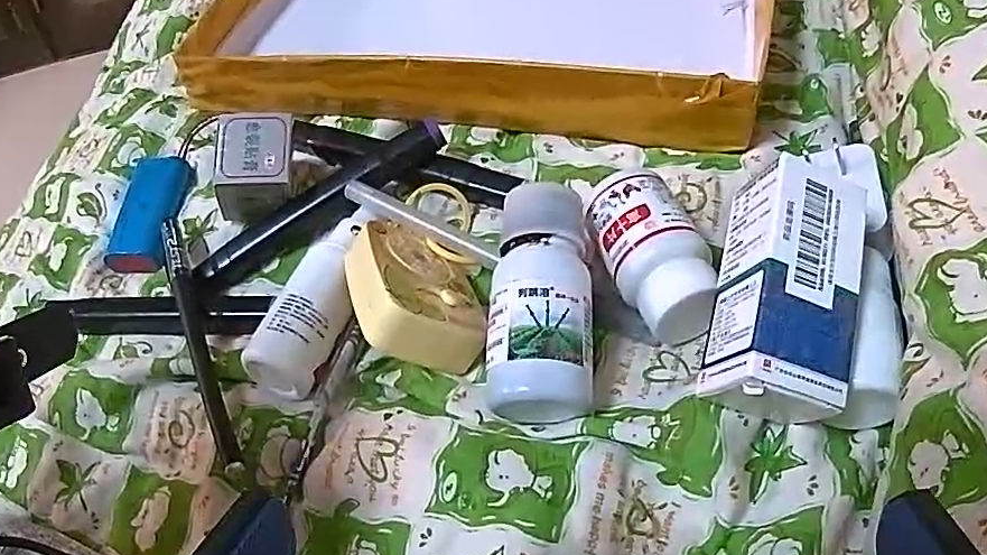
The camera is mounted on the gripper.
At a 0.01 m opening, is the bottle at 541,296 too wide for the gripper fingers? True or false?
true
To put the bottle where the small grey box at 249,144 is, should it go right or left in the photo?
left
How far should the blue battery at 156,195 move left/right, up/down and forward/back, in the camera's frame, to reach where the bottle at 541,296 is?
0.206 m to the right, then 0.053 m down, then 0.085 m back
The small grey box at 249,144 doesn't move. Which direction in the frame, up or down, does the bottle have to travel to reach it?
up
